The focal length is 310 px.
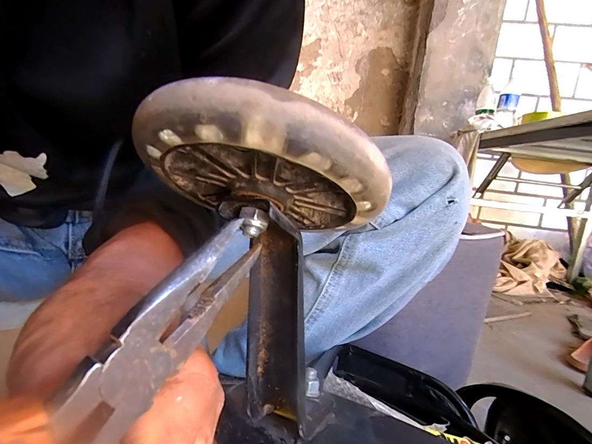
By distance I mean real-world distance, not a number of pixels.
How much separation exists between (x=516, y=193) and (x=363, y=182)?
1715mm

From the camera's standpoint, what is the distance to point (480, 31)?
3.690 ft

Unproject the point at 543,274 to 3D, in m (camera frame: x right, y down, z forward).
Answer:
(0.922, 0.198, 1.129)

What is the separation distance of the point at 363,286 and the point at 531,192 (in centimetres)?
156.9

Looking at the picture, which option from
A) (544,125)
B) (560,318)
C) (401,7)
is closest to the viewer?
(544,125)

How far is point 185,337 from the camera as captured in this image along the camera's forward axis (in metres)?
0.104

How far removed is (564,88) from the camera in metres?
1.288

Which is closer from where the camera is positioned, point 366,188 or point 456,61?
point 366,188

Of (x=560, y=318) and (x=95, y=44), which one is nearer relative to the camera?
(x=95, y=44)

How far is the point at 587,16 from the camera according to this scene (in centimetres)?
115.9

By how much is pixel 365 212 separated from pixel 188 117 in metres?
0.076

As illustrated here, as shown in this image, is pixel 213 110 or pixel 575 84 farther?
pixel 575 84

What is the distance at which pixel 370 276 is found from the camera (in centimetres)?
29.6

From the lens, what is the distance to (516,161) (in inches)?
52.55

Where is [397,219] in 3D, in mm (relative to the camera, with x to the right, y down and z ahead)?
(91, -1, 276)

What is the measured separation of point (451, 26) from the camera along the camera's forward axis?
1.141m

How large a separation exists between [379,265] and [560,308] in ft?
3.662

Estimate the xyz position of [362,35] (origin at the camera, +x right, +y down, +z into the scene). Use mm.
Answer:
(322, -890, 1527)

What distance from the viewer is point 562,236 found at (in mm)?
1400

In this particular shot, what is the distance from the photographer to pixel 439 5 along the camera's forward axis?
3.719 feet

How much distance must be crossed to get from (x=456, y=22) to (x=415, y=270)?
121.8cm

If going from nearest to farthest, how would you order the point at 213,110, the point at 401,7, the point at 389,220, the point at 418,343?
the point at 213,110 < the point at 389,220 < the point at 418,343 < the point at 401,7

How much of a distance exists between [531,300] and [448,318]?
0.826 metres
